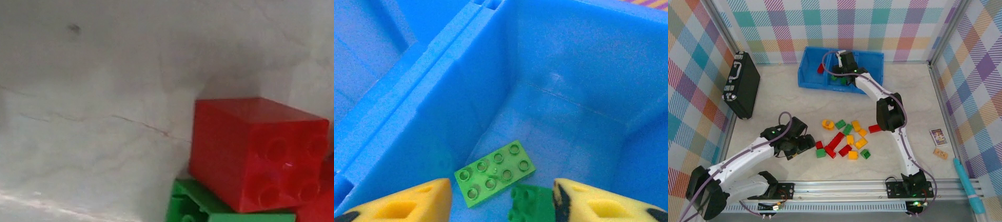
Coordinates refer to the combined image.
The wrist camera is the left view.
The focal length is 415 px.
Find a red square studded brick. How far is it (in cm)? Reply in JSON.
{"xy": [258, 152], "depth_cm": 13.3}
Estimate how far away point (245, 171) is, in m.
0.136
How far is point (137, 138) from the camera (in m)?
0.162
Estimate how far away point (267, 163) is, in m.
0.136
